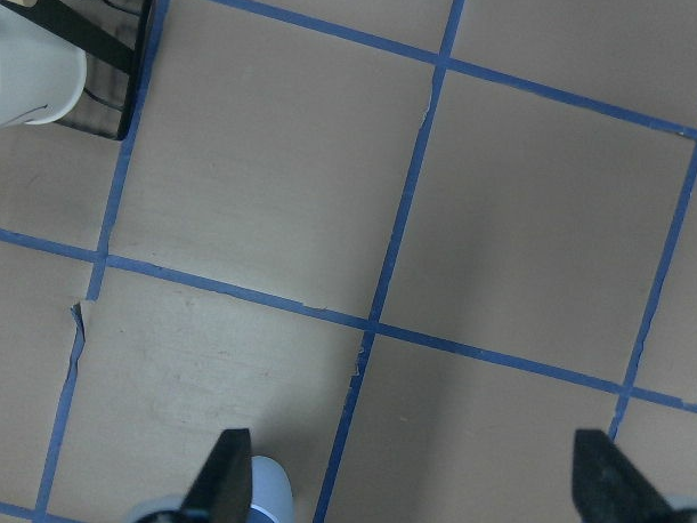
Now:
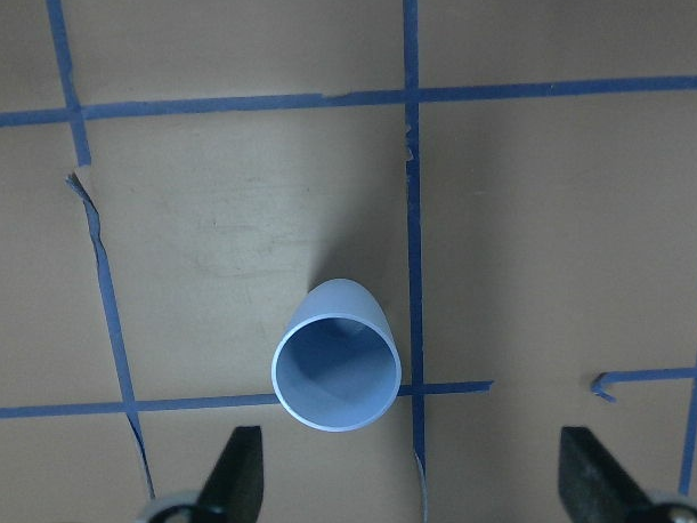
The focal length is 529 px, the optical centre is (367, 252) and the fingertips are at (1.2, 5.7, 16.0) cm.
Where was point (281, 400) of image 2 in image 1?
out of view
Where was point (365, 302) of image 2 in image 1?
[281, 491]
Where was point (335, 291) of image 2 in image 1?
[258, 469]
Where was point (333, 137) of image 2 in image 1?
[300, 339]
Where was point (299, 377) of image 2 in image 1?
out of view
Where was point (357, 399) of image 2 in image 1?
out of view
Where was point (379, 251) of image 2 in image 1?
[307, 443]
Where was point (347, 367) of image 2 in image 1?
out of view
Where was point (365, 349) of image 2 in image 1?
out of view
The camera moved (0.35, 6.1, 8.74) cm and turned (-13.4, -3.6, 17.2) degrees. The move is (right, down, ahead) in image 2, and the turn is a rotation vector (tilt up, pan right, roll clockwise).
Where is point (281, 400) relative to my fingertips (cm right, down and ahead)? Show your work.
In image 1: out of view, so can't triangulate
Depth by eye ≈ 32.6 cm
Right of the camera = (x - centre x) × depth / focal length = (281 - 367) × 32.6 / 529 = -5.3 cm
Down from the camera = (y - centre y) × depth / focal length = (400 - 252) × 32.6 / 529 = 9.1 cm
Offset = (right, down, depth) - fingertips = (-5.3, 9.1, 32.6) - (1.2, 5.7, 16.0) = (-6.5, 3.4, 16.6) cm
Would the fingertips close on that exact spot? no
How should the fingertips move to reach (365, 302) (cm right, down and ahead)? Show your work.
In image 1: (281, 491)
Lens distortion: small
Without the rotation = (281, 491) rotated by (13.4, 3.6, -17.2) degrees = (370, 363)
Parallax in y = 363 - 302 = 61 px
Pixels from centre = 363 - 252 = 111 px
Depth = (focal length × move down - pixels from centre × move ahead) / parallax = (529 × 6.1 - 111 × 8.74) / 61 = (3226.9 - 970.14) / 61 = 2256.76 / 61 = 37.0 cm
Right of the camera = (x - centre x) × depth / focal length = (365 - 367) × 37.0 / 529 = -0.1 cm
Down from the camera = (y - centre y) × depth / focal length = (302 - 252) × 37.0 / 529 = 3.5 cm
Offset = (right, down, depth) - fingertips = (-0.1, 3.5, 37.0) - (1.2, 5.7, 16.0) = (-1.3, -2.2, 21.0) cm
Would the fingertips close on that exact spot? no
